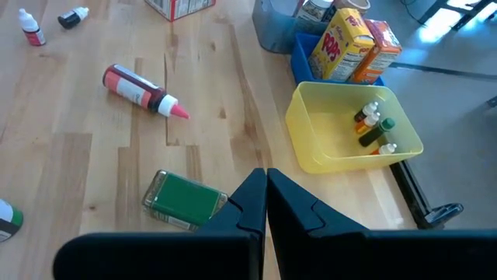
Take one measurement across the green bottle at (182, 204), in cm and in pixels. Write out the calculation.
True size: about 4.8 cm
Edge pixels: (175, 224), (192, 180)
Size in the image = sqrt((192 - 175)^2 + (224 - 180)^2) = 47 px
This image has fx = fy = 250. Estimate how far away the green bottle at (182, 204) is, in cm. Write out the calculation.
Distance = focal length * true size / size in the image = 250 * 4.8 / 47 = 25.5 cm
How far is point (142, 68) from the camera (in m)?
0.384
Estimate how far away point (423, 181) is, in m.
1.574
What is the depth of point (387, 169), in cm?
41.8
